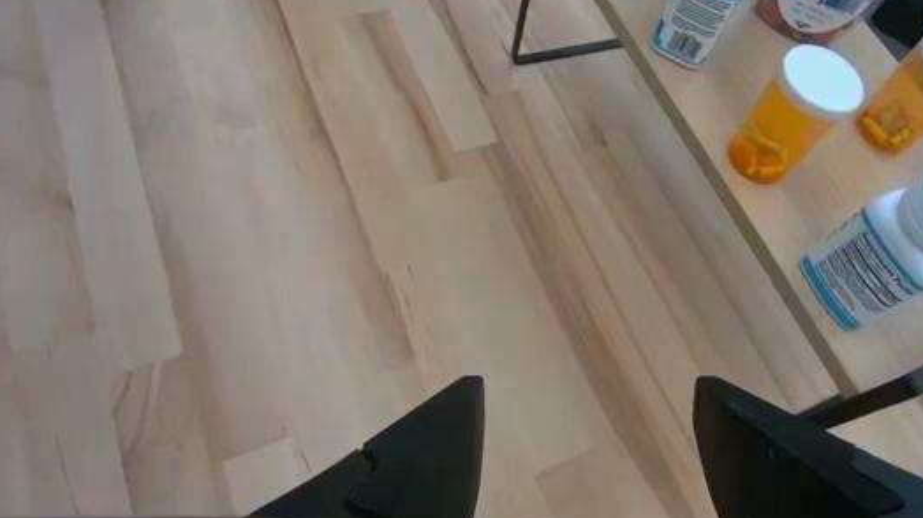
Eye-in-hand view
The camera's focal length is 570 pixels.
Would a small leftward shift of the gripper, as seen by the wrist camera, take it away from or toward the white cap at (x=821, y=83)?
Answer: away from
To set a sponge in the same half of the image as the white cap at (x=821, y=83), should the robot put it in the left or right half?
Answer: right
